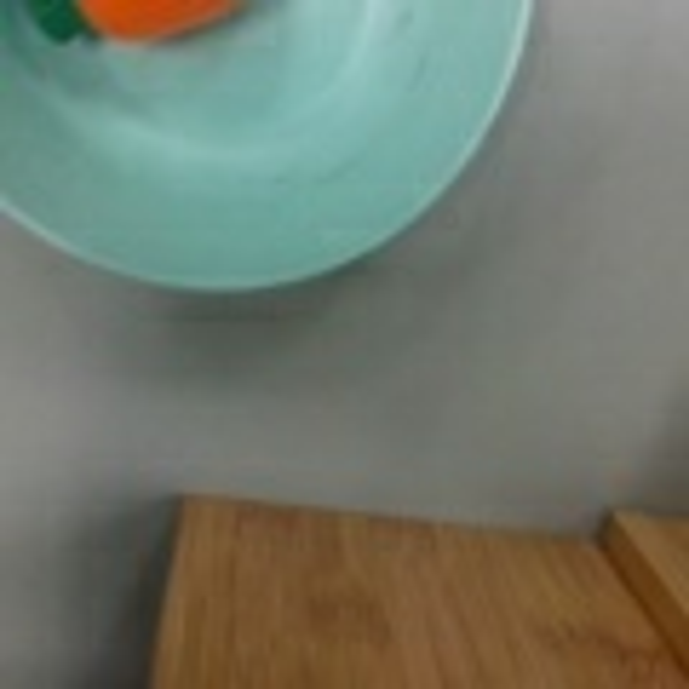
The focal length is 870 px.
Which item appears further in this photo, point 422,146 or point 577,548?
point 577,548

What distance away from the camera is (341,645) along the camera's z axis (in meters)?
0.214

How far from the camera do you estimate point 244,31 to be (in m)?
0.221

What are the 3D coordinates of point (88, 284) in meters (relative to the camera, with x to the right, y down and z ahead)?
(-0.078, -0.024, 0.241)

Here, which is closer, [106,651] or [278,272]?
[278,272]

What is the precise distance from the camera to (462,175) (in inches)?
9.46

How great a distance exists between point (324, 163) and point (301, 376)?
0.213 feet

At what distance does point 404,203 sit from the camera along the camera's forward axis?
0.195m

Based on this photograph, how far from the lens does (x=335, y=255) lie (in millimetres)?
198

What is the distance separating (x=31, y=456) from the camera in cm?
25.5

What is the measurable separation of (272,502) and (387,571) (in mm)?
45

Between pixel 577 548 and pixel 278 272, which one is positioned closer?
pixel 278 272

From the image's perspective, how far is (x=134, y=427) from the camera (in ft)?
0.841

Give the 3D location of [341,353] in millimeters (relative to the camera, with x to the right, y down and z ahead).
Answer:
(-9, -5, 254)

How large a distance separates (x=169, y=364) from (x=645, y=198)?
0.144 m

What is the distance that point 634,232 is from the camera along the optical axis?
9.84 inches

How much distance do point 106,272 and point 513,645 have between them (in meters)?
0.148

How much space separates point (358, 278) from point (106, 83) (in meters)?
0.082

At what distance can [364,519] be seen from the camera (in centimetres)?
27.2

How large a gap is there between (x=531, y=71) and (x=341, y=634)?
155 millimetres

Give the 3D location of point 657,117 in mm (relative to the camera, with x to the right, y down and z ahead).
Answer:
(78, -69, 240)
